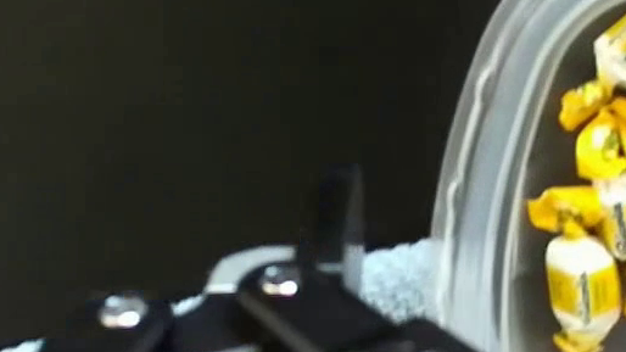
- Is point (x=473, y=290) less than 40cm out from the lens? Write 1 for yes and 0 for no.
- 1
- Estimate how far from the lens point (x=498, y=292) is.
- The depth is 23.6cm.
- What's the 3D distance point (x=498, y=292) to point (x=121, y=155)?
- Estimated: 10.6cm.
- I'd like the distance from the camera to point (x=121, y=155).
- Roughly 24.4cm from the viewpoint.
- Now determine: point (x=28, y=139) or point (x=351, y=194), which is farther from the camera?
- Point (x=28, y=139) is further.
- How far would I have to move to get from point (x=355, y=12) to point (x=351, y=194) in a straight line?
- My estimate is 9.0cm.
